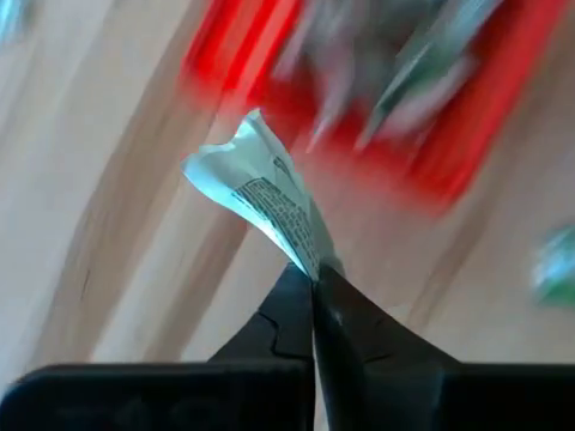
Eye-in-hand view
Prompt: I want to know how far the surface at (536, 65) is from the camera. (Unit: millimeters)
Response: 180mm.

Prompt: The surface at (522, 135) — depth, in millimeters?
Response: 179mm.

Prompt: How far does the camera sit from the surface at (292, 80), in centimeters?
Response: 19.0cm.

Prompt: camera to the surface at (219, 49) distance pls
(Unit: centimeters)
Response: 19.6cm.

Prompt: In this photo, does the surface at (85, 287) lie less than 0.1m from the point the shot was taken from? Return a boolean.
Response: False

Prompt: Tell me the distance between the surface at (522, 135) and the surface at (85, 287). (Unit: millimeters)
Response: 233mm.

